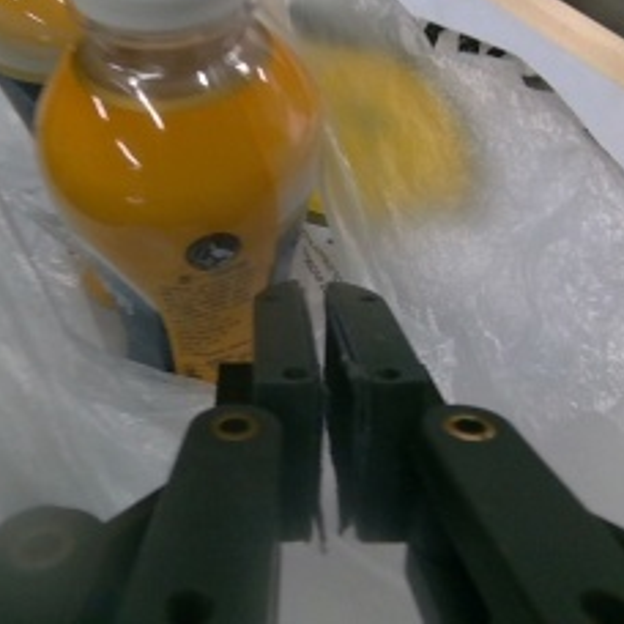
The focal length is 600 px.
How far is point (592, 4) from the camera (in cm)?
162.2
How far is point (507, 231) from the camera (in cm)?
23.4
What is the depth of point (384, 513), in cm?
7.7
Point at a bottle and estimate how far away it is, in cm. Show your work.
Pixel: (179, 119)
Opposite edges: (47, 173), (318, 173)
Apparent span = 318 − 47 = 271 px
Physical span ≈ 5.2 cm
Distance from the camera = focal length × physical span ÷ apparent span = 600 × 5.2 ÷ 271 = 11.5 cm
